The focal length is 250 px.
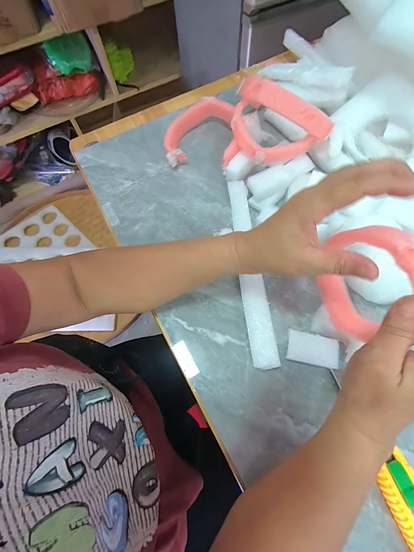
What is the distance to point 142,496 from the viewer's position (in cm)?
26.5

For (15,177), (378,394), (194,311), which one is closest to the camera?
(378,394)

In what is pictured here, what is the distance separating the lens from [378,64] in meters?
0.337

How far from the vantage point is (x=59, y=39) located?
0.898m

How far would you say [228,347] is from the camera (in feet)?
0.973

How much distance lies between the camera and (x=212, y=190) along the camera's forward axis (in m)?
0.382

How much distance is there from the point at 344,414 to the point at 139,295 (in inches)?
8.32

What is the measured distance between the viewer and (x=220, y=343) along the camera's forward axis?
299 millimetres

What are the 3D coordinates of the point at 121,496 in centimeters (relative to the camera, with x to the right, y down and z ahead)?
(-8.3, 21.4, 24.7)

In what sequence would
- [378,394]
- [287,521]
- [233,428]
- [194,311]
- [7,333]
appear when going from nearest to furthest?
[378,394] → [287,521] → [7,333] → [233,428] → [194,311]

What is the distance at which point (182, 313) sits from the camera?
315 millimetres

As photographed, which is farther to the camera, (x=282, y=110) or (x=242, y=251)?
(x=282, y=110)

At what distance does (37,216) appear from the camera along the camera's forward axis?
1313mm

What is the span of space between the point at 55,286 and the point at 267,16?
0.825 metres

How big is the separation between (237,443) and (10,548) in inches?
7.30

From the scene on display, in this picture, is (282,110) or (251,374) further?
(282,110)

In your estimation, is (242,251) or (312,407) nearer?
(242,251)

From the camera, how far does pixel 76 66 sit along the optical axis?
1.006 meters

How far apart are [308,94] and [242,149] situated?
157 mm

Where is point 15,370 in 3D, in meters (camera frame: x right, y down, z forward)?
(-0.158, 0.078, 0.210)

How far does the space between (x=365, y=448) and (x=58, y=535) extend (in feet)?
0.738

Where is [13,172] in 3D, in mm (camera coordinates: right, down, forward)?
(-943, -505, 1238)

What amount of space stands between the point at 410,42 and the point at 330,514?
48.0cm
